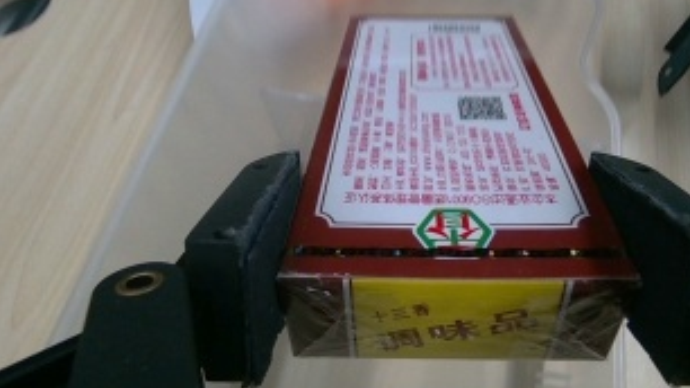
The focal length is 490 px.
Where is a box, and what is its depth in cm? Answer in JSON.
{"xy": [456, 260], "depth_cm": 7.9}
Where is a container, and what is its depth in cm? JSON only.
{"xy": [240, 116], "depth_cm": 18.1}
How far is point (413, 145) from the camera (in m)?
0.101
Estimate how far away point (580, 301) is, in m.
0.079
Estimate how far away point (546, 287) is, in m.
0.077
